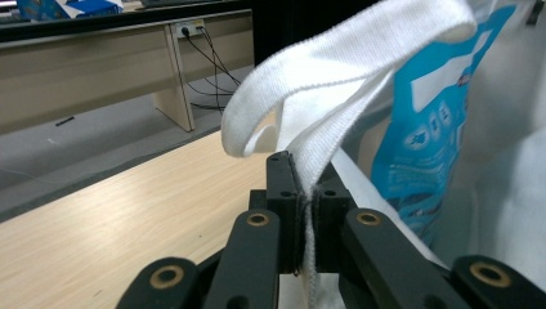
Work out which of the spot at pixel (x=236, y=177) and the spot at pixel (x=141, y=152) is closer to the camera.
spot at pixel (x=236, y=177)

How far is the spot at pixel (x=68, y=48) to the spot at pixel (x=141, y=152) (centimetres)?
72.1

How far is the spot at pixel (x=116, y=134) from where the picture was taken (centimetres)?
200.4

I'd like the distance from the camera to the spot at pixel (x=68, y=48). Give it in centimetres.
130.1

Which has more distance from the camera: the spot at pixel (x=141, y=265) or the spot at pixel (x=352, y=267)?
spot at pixel (x=141, y=265)

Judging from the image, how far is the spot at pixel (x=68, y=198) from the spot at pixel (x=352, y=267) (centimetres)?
48.1

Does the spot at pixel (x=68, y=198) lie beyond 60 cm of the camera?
nope

